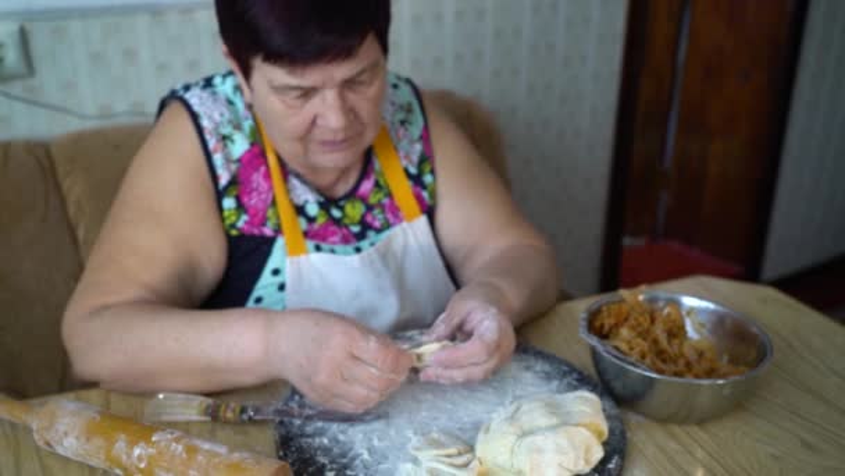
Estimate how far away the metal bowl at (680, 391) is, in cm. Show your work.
Opposite edges: (580, 321), (767, 367)
Real size ≈ 25.5 cm
Size in pixels = sqrt((767 - 580)^2 + (367 - 321)^2) = 193 px
Focal length ≈ 670 px
Depth = focal length * real size / size in pixels = 670 * 25.5 / 193 = 88.5 cm
